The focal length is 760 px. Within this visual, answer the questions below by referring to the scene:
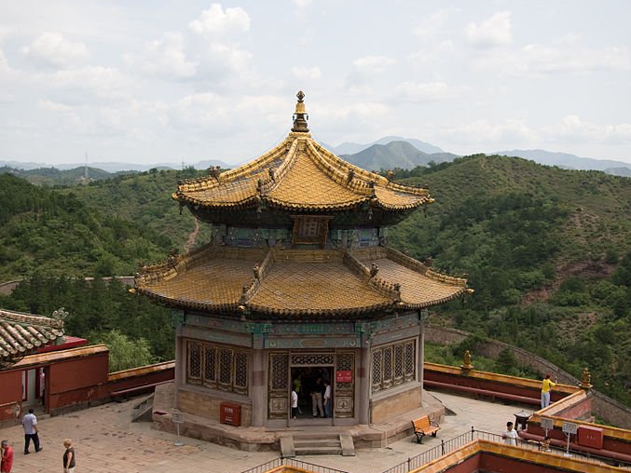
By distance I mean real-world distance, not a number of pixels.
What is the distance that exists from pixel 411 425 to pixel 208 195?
27.4 ft

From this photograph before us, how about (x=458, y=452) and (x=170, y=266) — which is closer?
(x=458, y=452)

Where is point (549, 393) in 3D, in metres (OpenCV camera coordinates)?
(7.25, 4.87, 23.42)

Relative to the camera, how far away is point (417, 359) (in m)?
21.8

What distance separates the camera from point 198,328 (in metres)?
20.3

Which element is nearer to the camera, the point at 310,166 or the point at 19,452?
the point at 19,452

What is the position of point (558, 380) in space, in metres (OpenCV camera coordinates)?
(15.39, 9.11, 47.84)

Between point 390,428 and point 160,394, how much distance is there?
7.00 meters

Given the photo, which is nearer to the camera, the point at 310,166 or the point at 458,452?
the point at 458,452

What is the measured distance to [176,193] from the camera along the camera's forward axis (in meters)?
20.9

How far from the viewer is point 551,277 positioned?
228 ft

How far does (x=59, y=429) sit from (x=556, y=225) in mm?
65382

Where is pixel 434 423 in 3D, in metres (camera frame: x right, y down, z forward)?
(3.32, 5.20, 21.04)

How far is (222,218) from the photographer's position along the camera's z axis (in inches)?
843

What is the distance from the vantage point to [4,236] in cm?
6164

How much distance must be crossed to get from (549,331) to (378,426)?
141ft

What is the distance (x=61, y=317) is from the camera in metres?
14.8

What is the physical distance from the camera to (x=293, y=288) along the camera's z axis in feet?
63.6

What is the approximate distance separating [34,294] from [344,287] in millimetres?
34317

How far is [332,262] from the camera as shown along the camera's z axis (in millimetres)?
20902

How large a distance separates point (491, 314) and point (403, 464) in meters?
49.8
